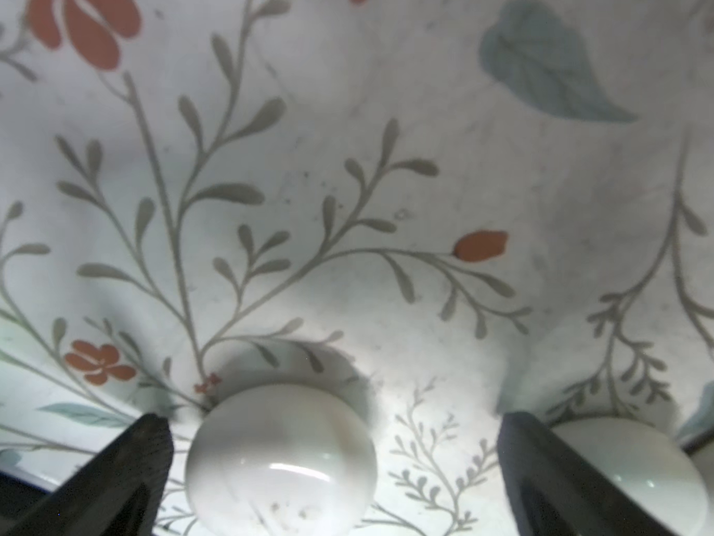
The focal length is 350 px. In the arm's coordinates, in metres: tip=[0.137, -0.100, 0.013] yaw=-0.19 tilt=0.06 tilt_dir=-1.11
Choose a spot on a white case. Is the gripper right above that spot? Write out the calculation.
White case: at (280, 460)
Going straight down, the gripper lands at: (330, 430)
Error right in the image ≈ -0.013 m
Error up in the image ≈ 0.007 m (measured parallel to the ground, though from here the point appears below the landing spot)
Image right, in the arm's axes = (cos(yaw), sin(yaw)) = (cos(-0.19), sin(-0.19)) = (0.982, -0.189)
Image up, in the arm's axes = (-sin(yaw), cos(yaw)) = (0.189, 0.982)
Move = error right × image right + error up × image up = -0.013 × (0.982, -0.189) + 0.007 × (0.189, 0.982) = (-0.011, 0.009) m
New position = tip + move = (0.137, -0.100) + (-0.011, 0.009) = (0.126, -0.091) m
Distance to move = √((-0.011)² + 0.009²) = 0.014 m
Lined up (within 0.02 m)? 0.014 < 0.02, so yes
